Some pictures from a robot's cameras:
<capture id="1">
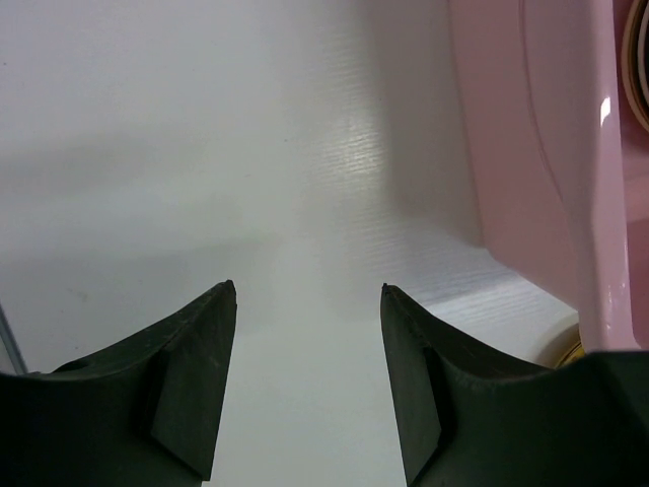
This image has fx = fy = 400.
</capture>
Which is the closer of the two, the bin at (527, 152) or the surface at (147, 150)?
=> the bin at (527, 152)
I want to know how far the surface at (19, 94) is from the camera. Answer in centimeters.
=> 23.9 cm
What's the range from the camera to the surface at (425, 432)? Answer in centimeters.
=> 8.5 cm
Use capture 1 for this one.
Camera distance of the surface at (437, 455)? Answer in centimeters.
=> 7.8 cm
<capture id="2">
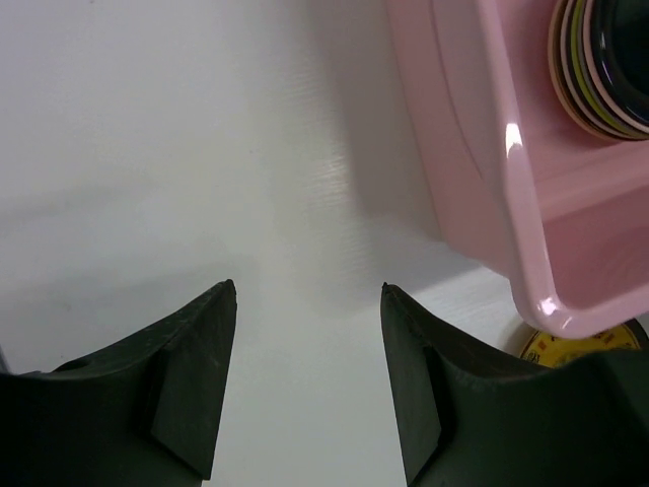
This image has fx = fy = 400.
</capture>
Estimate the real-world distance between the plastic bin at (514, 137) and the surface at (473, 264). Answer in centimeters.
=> 18.1 cm
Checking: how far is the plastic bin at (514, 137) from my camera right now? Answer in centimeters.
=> 17.5 cm
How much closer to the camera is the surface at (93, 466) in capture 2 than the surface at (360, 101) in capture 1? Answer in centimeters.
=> 20.9 cm
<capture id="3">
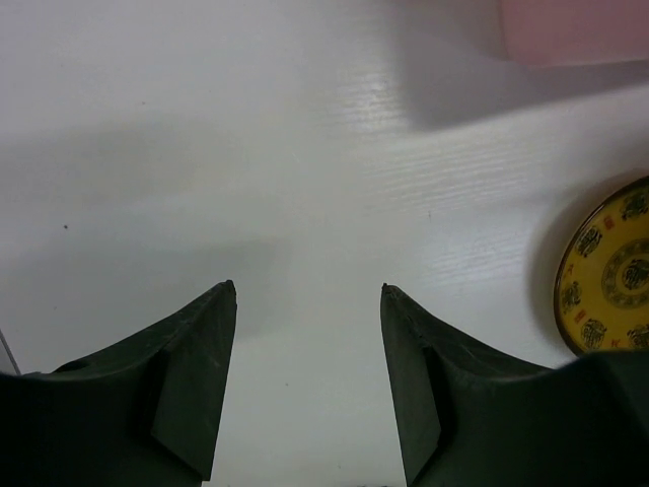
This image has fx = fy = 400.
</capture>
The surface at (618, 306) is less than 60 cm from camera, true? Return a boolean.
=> true
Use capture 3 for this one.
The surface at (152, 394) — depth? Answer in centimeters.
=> 7.5 cm
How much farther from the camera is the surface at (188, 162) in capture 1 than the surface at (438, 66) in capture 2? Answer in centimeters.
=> 6.1 cm
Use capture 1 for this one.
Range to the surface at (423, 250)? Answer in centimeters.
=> 30.0 cm
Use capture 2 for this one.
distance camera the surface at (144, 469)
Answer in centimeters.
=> 7.6 cm
